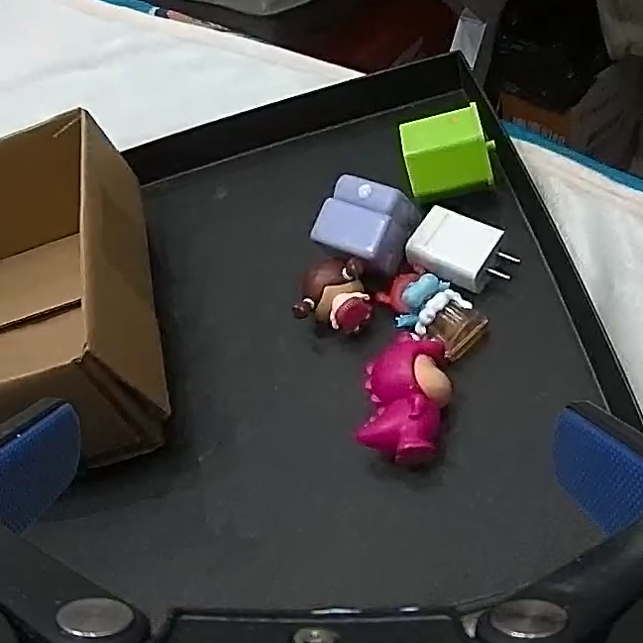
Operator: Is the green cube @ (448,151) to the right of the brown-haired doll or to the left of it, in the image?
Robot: right
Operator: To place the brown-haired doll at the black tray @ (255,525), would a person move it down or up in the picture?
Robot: down
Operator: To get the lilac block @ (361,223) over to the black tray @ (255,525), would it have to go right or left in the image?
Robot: left
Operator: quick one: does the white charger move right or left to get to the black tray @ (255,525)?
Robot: left
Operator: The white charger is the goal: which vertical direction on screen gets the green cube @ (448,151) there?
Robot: down
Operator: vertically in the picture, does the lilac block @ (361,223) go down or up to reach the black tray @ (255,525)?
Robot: down
